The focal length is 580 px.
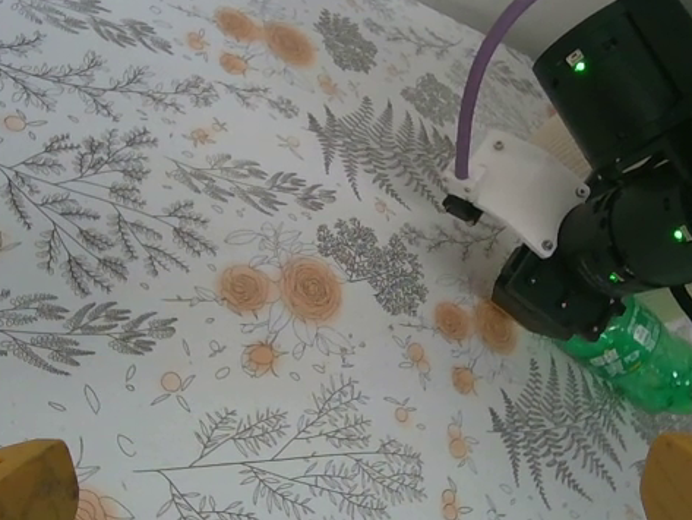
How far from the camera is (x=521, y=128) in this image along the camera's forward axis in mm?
549

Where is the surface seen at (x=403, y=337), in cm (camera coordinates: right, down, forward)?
(3.5, 4.8, 35.8)

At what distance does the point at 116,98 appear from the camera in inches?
12.58

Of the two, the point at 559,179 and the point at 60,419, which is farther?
the point at 559,179

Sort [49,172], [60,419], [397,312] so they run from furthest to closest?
[397,312]
[49,172]
[60,419]

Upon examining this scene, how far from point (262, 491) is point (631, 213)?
21.4 cm

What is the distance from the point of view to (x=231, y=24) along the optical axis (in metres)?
0.394

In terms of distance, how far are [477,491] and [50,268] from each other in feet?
0.854

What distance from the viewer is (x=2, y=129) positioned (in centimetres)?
27.7

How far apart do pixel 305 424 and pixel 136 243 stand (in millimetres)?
125

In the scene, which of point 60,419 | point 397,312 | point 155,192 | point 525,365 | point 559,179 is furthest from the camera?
point 525,365

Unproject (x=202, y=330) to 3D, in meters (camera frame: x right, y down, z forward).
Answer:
(-0.072, 0.035, 0.289)

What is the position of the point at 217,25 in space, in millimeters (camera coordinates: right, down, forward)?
(-87, -159, 387)

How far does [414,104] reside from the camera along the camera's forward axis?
47.0 centimetres

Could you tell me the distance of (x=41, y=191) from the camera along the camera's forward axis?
274mm

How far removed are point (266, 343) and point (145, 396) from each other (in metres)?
0.068

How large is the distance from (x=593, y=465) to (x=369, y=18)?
1.288ft

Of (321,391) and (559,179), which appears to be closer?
(321,391)

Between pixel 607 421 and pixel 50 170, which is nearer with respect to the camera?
pixel 50 170

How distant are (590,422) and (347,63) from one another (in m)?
0.325

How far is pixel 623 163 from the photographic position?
0.829ft

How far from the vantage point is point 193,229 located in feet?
1.018

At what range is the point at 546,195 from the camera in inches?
12.99
